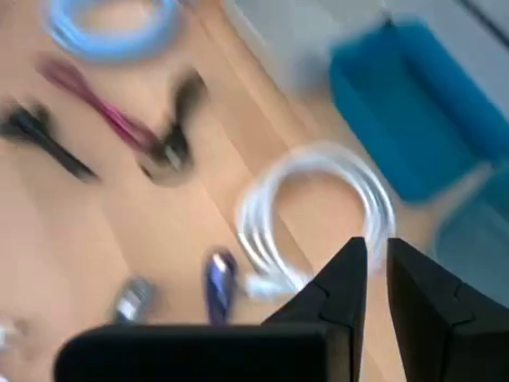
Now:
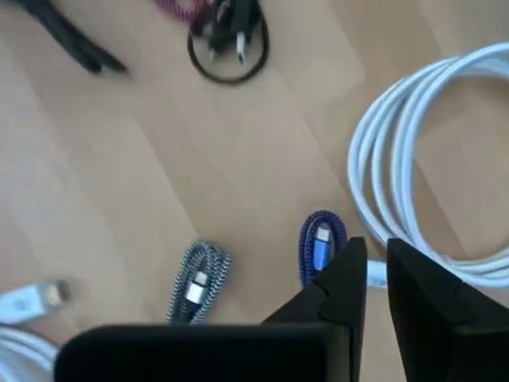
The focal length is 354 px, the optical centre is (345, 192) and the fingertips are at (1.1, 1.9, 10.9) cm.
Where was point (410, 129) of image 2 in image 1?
[274, 194]
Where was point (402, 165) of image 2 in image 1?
[269, 215]
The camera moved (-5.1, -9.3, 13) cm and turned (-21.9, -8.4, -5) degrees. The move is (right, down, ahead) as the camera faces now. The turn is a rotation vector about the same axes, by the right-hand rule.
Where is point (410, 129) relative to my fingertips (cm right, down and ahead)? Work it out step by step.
Same point in image 1: (274, 194)
Lens distortion: small
Without the rotation = (274, 194) rotated by (21.9, 8.4, 5) degrees = (330, 49)
Disparity in x = 330 - 410 = -80 px
Pixels from centre = 330 - 345 = -15 px
Depth = (focal length · move right - pixels from centre · move ahead) / disparity = (354 · (-5.1) - (-15) · 13) / (-80) = (-1805.4 - (-195)) / (-80) = -1610.4 / (-80) = 20.1 cm
Right of the camera = (x - centre x) · depth / focal length = (410 - 345) · 20.1 / 354 = 3.7 cm
Down from the camera = (y - centre y) · depth / focal length = (129 - 192) · 20.1 / 354 = -3.6 cm
Offset = (right, down, depth) - fingertips = (3.7, -3.6, 20.1) - (1.1, 1.9, 10.9) = (2.6, -5.5, 9.2) cm
Between the fingers? no
